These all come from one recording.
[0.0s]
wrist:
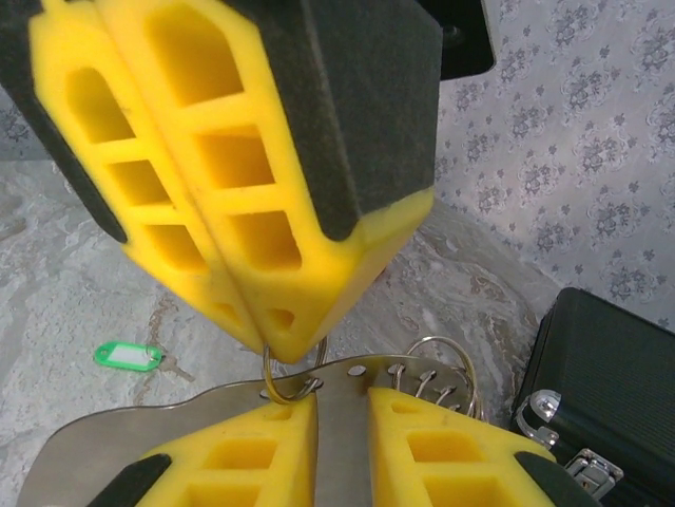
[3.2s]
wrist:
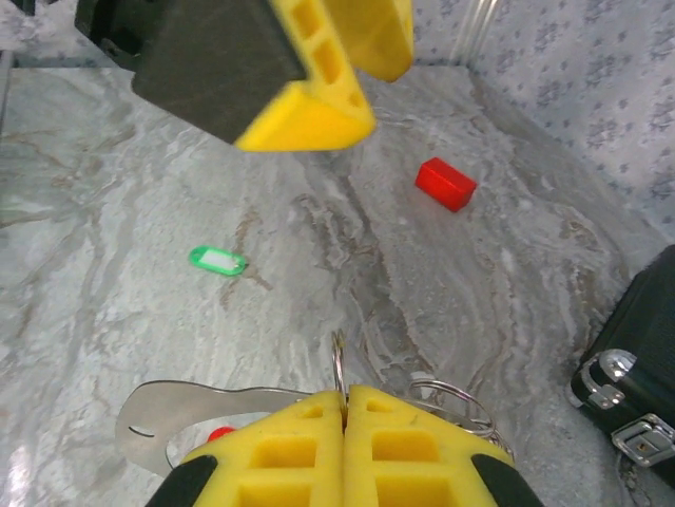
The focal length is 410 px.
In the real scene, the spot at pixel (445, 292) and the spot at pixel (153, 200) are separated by 0.288 m, point to point.
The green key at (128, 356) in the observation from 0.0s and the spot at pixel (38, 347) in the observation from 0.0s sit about 0.065 m from each other.
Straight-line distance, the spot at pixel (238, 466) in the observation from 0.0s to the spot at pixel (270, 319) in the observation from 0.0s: 0.028 m.
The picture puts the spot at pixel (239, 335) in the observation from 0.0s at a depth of 0.075 m.
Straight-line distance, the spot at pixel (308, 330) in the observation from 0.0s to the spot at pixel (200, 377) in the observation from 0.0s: 0.282 m.
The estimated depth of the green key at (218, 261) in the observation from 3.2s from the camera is 0.351 m.
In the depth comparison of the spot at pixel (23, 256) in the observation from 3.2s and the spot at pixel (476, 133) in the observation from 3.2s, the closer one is the spot at pixel (23, 256) in the observation from 3.2s.
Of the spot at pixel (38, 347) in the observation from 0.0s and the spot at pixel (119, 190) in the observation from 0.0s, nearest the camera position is the spot at pixel (119, 190) in the observation from 0.0s.
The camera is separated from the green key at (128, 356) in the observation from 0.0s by 0.314 m.
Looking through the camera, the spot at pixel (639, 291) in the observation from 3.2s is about 0.342 m away.
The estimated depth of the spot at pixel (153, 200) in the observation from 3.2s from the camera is 0.391 m.
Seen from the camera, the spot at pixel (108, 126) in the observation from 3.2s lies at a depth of 0.457 m.
